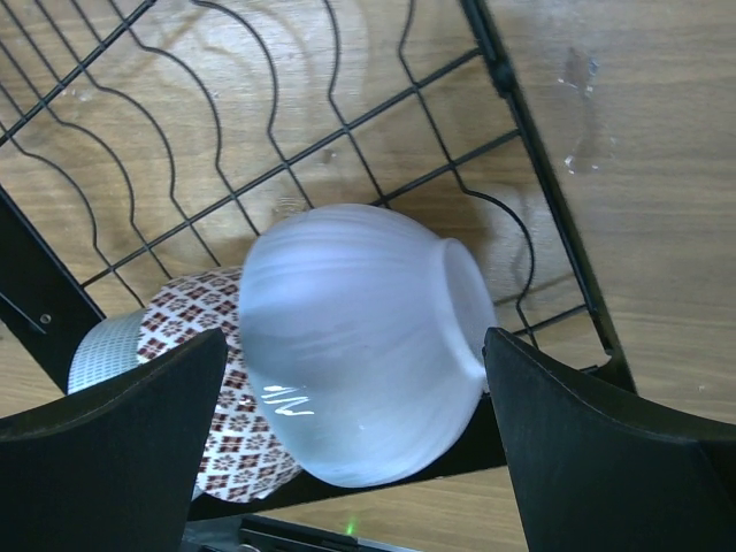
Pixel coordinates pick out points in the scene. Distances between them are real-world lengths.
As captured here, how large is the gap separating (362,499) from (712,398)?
248 millimetres

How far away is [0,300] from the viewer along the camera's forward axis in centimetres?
24.6

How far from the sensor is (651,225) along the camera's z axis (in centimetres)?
21.1

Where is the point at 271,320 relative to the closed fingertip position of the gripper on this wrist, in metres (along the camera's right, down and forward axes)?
(-0.027, -0.006, 0.003)

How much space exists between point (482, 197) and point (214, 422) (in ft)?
0.52

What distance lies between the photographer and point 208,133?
0.25m

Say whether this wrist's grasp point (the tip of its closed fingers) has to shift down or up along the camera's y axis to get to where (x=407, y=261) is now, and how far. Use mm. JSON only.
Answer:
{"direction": "up", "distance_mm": 26}

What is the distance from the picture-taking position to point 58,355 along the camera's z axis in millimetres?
261

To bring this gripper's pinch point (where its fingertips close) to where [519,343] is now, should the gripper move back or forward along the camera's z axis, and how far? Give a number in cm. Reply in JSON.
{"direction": "back", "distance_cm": 2.6}

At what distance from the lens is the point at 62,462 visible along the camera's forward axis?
0.07 meters

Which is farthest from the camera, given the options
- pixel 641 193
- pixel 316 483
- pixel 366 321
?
pixel 316 483

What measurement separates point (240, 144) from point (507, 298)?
168 millimetres

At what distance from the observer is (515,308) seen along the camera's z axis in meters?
0.25

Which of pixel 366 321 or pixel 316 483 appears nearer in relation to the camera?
pixel 366 321

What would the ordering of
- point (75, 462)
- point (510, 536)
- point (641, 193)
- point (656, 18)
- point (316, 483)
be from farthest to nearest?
1. point (510, 536)
2. point (316, 483)
3. point (641, 193)
4. point (656, 18)
5. point (75, 462)

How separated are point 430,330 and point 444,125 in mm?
111

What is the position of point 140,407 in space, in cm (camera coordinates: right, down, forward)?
(-4.9, 2.7, 9.5)

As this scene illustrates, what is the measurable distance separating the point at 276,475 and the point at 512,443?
116 millimetres

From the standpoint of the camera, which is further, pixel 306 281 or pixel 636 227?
pixel 636 227

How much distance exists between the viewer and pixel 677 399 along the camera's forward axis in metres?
0.25

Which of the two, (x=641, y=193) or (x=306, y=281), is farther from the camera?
(x=641, y=193)

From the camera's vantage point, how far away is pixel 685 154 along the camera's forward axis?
19.4 centimetres

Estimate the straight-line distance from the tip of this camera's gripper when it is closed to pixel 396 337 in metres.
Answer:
0.01

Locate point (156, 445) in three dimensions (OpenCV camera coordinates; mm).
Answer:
(-48, 38, 101)

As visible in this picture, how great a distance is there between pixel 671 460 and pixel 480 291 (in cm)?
13.3

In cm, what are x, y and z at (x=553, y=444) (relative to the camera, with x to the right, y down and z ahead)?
(3.7, 3.4, 9.2)

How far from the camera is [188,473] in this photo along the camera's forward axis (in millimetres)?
118
